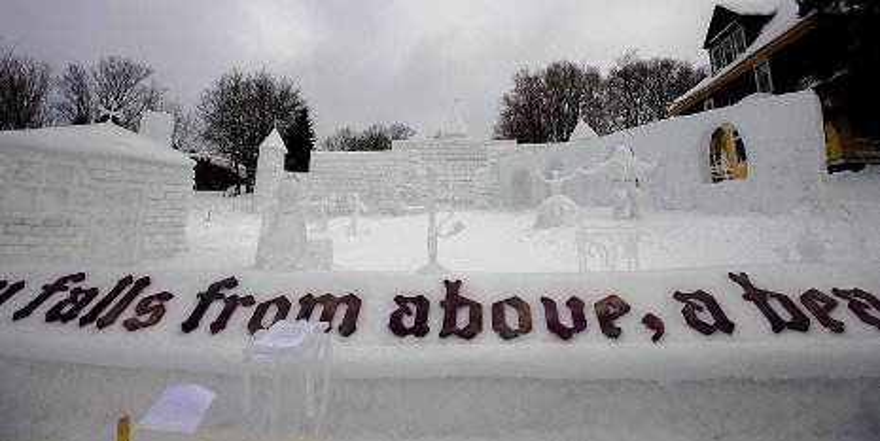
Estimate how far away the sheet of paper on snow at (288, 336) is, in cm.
239.5
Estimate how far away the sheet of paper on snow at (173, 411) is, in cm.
190.2
